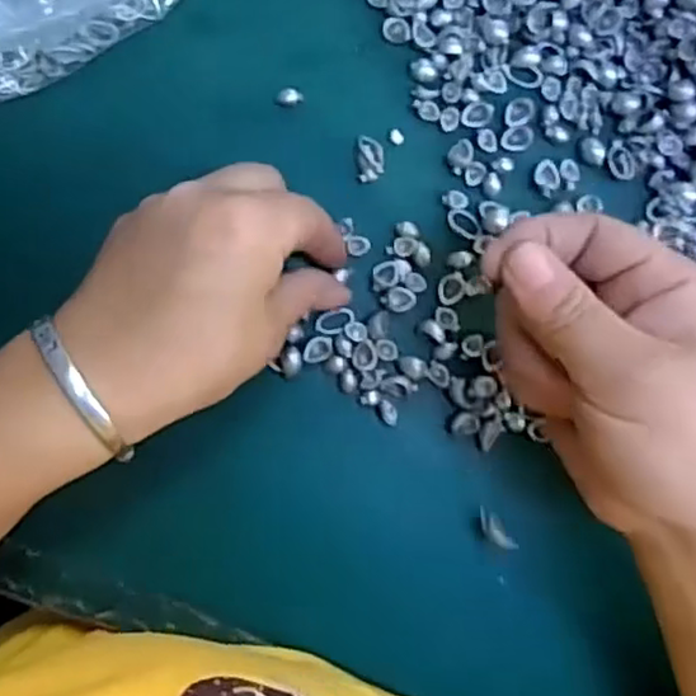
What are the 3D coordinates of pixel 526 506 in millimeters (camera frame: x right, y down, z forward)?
(67, 59, 338)

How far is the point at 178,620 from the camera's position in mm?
325

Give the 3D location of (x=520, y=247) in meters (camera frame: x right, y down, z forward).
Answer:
(0.052, -0.033, 0.256)

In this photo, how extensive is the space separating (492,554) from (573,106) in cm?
18.6

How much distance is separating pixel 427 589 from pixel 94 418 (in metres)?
0.158

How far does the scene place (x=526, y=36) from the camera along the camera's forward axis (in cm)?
33.2

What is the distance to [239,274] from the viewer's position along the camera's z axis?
9.91 inches

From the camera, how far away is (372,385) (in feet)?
1.075

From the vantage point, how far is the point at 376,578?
334mm

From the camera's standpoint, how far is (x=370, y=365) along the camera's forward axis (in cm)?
32.8

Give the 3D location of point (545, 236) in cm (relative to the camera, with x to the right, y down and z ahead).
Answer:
(6.1, -3.8, 26.4)

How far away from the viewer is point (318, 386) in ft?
1.072

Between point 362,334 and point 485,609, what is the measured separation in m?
0.117

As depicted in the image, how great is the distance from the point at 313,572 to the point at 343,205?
149mm

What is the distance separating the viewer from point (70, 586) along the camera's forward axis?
12.57 inches

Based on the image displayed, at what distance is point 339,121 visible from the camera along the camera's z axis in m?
0.326
